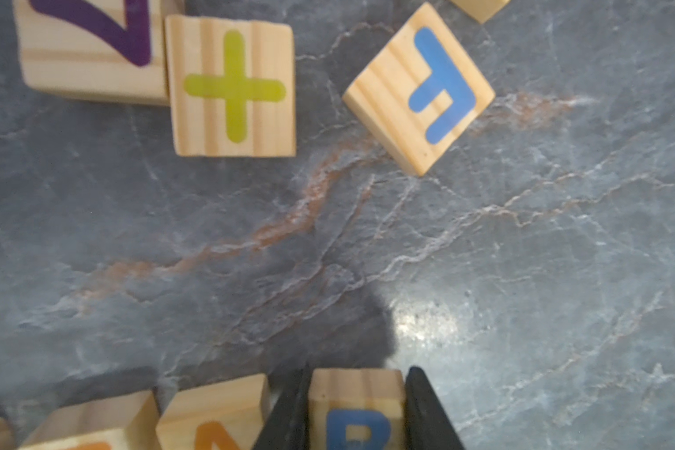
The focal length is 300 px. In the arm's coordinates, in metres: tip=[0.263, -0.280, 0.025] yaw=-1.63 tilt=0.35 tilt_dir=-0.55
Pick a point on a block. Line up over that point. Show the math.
Block: at (93, 8)
Going straight down, the gripper lands at: (346, 386)
Offset right in the picture ≈ -0.057 m
Offset up in the picture ≈ 0.098 m
Picture right, in the arm's axes = (cos(yaw), sin(yaw)) = (cos(-1.63), sin(-1.63)) = (-0.059, -0.998)
Picture up, in the arm's axes = (-sin(yaw), cos(yaw)) = (0.998, -0.059)
Move = offset right · picture right + offset up · picture up = -0.057 · (-0.059, -0.998) + 0.098 · (0.998, -0.059) = (0.101, 0.051) m
New position = tip + move = (0.263, -0.280) + (0.101, 0.051) = (0.364, -0.229) m
Distance to move = √(0.101² + 0.051²) = 0.113 m
Lined up before moving (within 0.02 m)? 0.113 ≥ 0.02, so no
